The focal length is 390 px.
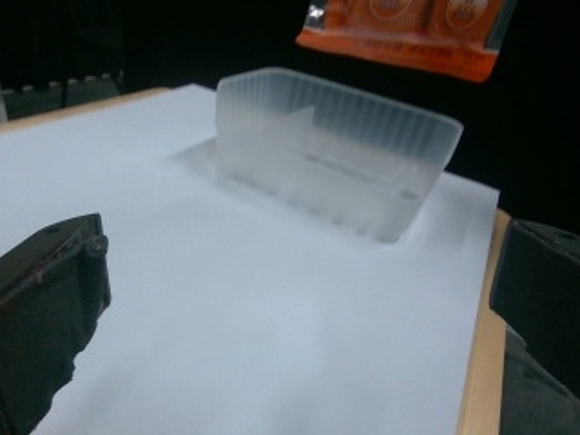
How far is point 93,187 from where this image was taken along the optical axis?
1.188ft

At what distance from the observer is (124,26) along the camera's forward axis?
1.39m

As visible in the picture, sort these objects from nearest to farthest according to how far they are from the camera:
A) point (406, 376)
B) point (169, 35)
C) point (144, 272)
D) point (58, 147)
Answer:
1. point (406, 376)
2. point (144, 272)
3. point (58, 147)
4. point (169, 35)

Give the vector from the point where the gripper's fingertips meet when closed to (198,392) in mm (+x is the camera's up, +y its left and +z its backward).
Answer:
(-96, 54, -105)

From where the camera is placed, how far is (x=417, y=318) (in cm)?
30.3

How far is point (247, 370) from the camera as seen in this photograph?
0.773 feet

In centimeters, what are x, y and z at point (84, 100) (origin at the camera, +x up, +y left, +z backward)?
(67.8, 119.3, -219.6)

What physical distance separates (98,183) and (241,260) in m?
0.17

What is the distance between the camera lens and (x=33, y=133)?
0.43 meters

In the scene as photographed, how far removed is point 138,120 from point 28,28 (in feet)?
7.12

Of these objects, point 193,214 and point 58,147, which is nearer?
point 193,214

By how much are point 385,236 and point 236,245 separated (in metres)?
0.14

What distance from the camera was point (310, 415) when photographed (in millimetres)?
220

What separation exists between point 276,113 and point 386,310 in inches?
11.59

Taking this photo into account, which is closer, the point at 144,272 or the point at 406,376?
the point at 406,376

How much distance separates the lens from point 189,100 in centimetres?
60.6

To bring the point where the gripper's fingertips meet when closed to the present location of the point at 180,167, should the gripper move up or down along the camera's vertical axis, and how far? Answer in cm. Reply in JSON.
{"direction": "up", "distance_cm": 5.7}

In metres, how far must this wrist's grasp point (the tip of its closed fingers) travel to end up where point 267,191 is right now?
0.30

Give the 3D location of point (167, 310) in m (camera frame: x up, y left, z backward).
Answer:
(-0.063, 0.083, -0.260)

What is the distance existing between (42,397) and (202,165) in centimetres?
38.5

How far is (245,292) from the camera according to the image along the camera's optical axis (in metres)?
0.29

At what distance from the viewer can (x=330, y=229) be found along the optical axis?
378 mm

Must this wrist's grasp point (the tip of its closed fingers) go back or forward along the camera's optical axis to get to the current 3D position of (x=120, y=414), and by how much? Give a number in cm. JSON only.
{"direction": "forward", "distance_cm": 8.5}

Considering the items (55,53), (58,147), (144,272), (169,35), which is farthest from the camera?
(55,53)

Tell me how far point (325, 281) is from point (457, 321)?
10.4 centimetres

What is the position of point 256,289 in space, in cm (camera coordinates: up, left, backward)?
(-5.4, 2.5, -29.4)

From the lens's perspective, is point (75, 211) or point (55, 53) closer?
point (75, 211)
